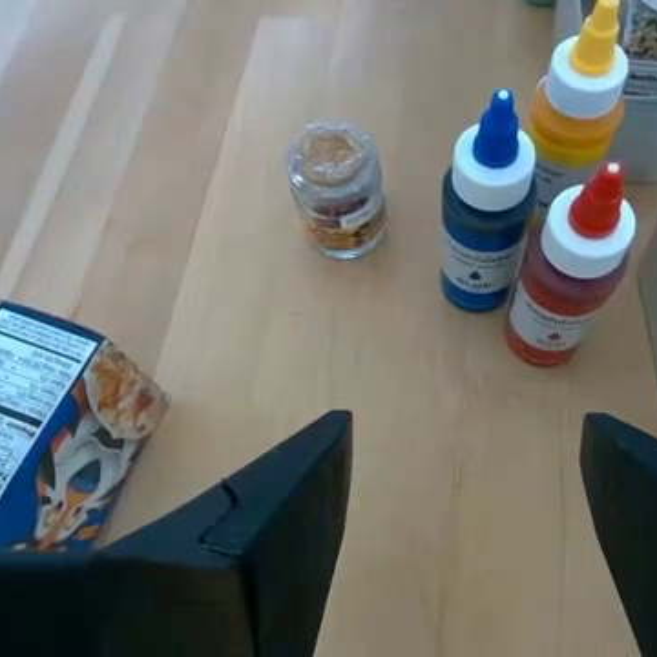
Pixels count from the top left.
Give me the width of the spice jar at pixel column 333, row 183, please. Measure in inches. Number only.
1.5
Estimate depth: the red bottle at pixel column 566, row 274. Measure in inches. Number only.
7.6
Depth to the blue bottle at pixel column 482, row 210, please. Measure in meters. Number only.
0.203
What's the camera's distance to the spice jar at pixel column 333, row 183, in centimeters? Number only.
24.1
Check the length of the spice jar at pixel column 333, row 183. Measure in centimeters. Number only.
6.2
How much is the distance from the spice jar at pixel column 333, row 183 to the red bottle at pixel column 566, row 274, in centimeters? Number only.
10.4
